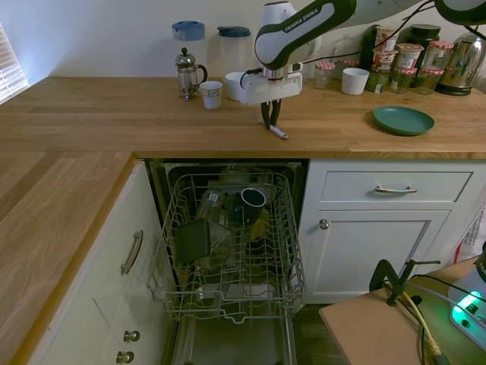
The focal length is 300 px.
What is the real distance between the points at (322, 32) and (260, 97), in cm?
30.1
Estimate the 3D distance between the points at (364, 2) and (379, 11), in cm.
3.3
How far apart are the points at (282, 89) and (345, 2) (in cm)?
35.8
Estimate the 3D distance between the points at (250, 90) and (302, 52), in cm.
18.4
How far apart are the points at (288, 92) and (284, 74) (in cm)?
7.9
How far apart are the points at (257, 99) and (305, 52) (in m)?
0.197
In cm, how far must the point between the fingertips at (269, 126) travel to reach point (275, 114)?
4.6
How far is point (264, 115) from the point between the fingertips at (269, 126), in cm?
5.7
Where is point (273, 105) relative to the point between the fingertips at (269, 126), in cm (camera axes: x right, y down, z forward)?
0.8, -5.9, -3.9
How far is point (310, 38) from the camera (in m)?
0.618
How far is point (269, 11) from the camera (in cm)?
74.5
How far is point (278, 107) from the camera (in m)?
0.933
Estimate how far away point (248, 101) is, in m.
0.864
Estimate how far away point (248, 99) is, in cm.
86.1
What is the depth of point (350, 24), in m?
0.586
